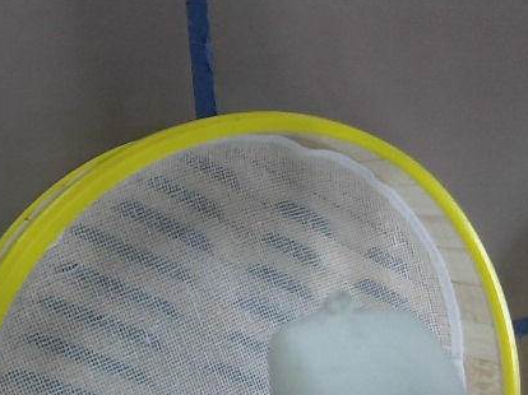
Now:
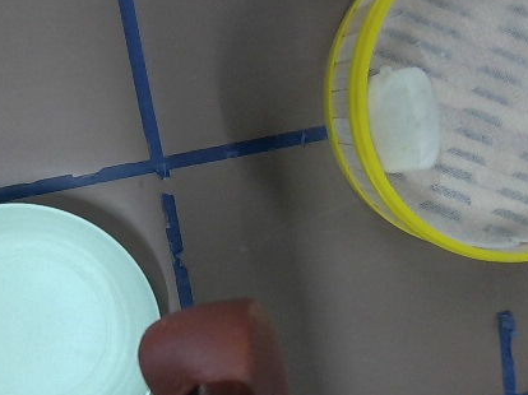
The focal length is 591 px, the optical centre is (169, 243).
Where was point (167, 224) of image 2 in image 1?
out of view
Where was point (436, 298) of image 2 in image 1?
out of view
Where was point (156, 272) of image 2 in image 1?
out of view
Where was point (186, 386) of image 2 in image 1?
moved
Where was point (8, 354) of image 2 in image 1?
out of view
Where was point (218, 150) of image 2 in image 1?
out of view
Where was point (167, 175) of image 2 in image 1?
out of view
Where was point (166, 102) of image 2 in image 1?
out of view
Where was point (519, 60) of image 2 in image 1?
[267, 353]
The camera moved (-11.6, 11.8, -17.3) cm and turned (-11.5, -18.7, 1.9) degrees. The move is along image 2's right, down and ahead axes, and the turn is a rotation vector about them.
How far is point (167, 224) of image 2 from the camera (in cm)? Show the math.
Match in image 1: out of view, so can't triangulate
Depth ~ 43.4 cm
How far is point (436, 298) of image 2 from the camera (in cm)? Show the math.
Match in image 1: out of view, so can't triangulate
Depth ~ 45.4 cm
